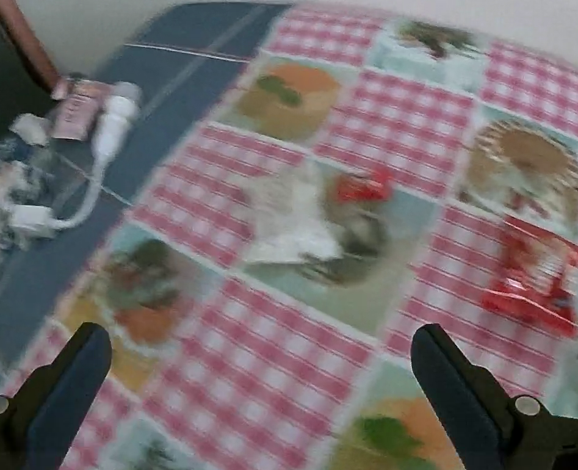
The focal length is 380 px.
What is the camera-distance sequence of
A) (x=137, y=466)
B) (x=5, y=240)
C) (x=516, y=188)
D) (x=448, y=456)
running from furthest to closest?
(x=5, y=240) → (x=516, y=188) → (x=137, y=466) → (x=448, y=456)

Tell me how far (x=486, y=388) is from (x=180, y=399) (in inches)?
8.56

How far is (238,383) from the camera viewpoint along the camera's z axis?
238 mm

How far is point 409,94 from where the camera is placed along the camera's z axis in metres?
0.33

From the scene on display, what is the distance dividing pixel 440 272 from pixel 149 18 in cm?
77.7

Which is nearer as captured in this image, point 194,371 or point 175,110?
point 194,371

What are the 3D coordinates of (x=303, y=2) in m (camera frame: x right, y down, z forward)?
(0.027, -0.333, 0.466)

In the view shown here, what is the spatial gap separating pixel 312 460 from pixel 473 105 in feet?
1.07

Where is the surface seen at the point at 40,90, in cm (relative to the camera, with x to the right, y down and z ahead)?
(-95.7, -56.0, 114.4)

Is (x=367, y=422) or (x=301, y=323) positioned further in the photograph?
(x=301, y=323)

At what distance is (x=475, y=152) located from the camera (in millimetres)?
290

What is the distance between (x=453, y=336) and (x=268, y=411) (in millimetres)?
130

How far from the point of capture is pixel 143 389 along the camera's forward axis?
9.67 inches

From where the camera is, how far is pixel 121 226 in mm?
330

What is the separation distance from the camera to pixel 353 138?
1.061 ft

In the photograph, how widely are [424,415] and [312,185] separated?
0.18 m

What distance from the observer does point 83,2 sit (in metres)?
0.73

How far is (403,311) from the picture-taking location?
9.54 inches

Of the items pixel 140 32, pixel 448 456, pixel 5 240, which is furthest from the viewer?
pixel 140 32

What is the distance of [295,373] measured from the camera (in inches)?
9.25

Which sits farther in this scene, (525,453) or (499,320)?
(499,320)

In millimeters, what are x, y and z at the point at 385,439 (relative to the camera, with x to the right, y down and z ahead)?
(61, 126, 202)

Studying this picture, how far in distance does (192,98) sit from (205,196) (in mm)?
151
